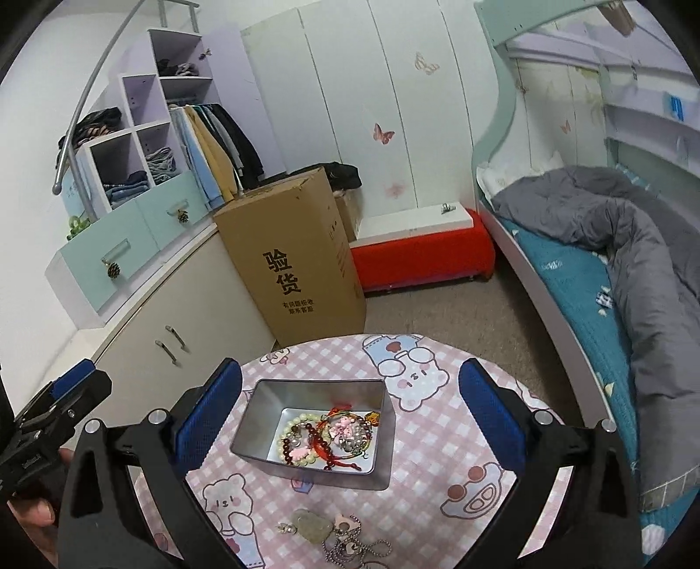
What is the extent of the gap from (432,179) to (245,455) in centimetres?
161.7

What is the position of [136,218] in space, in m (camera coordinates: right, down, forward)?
(-0.775, -0.242, 0.737)

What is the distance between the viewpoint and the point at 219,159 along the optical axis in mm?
1097

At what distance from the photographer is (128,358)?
57.5 cm

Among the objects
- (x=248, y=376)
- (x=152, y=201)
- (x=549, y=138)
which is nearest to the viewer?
(x=248, y=376)

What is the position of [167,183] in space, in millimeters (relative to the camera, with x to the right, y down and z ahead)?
(-758, -424, 880)

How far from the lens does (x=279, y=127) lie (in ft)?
4.548

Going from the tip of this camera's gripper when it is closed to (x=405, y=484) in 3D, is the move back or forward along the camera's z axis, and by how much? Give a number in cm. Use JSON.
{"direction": "forward", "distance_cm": 7.2}

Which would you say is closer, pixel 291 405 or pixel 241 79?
pixel 291 405

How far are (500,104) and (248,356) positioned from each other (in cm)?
190.8

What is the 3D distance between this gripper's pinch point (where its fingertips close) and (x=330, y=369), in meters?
0.236

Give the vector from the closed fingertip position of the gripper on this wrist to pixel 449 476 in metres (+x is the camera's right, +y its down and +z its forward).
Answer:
(0.093, 0.143, 0.065)

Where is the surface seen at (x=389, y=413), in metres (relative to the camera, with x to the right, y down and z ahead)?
(0.037, 0.120, 0.232)

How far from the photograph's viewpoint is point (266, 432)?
0.264 m

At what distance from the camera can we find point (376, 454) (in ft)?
0.586

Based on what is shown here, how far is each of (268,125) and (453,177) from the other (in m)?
1.141

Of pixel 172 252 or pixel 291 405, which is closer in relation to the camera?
pixel 291 405

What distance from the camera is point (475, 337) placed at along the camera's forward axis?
1157 millimetres

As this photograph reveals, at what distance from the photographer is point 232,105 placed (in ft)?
4.042

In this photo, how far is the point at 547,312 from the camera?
0.740 m

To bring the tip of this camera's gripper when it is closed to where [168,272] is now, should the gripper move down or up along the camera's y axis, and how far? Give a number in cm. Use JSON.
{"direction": "up", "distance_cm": 8.1}

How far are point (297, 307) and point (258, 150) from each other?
0.964 m

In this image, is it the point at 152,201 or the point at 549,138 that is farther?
the point at 549,138

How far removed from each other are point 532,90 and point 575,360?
1.507 meters

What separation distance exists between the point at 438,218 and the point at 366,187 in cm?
47.8

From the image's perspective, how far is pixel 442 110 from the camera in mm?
1225

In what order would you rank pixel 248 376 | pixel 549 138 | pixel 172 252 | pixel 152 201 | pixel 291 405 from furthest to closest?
pixel 549 138, pixel 172 252, pixel 152 201, pixel 248 376, pixel 291 405
